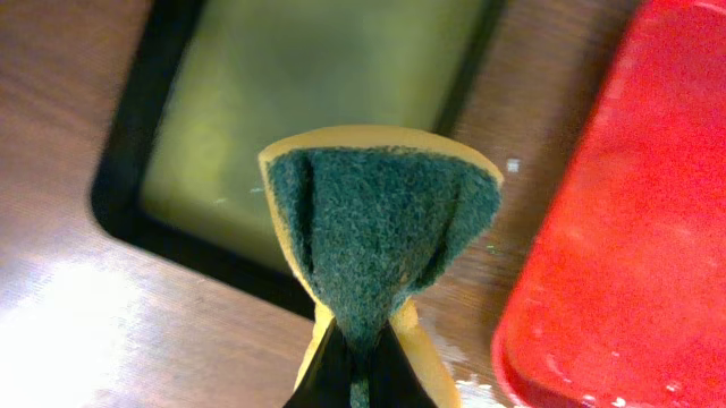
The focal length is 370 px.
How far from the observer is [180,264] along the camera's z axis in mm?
232

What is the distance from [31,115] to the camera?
10.13 inches

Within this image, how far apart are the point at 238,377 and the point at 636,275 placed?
0.291m

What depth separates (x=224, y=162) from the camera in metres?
0.252

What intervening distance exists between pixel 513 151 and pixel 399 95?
86 millimetres

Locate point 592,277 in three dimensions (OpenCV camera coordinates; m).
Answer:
(0.157, 0.049, 0.250)

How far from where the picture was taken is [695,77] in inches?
9.36

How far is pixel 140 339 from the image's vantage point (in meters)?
0.269

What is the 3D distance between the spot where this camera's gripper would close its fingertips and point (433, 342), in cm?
18.7

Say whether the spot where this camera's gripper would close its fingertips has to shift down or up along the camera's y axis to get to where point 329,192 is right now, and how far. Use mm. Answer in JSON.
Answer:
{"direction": "up", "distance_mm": 36}

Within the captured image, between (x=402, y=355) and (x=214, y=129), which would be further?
(x=214, y=129)

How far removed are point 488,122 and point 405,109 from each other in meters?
0.057

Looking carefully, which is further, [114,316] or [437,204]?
[114,316]

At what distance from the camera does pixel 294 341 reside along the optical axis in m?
0.265

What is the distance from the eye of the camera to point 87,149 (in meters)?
0.258

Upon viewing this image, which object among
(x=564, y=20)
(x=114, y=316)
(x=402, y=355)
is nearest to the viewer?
(x=402, y=355)

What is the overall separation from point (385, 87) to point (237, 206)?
0.424ft

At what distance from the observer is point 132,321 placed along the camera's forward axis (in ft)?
0.878

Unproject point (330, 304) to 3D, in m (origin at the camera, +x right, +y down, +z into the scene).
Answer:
(-0.007, 0.022, 0.081)

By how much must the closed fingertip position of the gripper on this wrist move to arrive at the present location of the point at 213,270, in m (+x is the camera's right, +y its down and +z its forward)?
(-0.098, 0.009, 0.147)

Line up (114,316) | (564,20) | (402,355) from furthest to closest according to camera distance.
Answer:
(114,316) > (564,20) > (402,355)

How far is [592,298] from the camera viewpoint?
0.826 ft

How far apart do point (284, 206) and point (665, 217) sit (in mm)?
275

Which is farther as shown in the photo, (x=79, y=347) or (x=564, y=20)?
(x=79, y=347)

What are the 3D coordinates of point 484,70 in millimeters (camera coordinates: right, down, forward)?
(81, -90, 245)

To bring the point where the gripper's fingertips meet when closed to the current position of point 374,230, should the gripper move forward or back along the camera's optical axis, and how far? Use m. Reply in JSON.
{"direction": "back", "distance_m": 0.017}
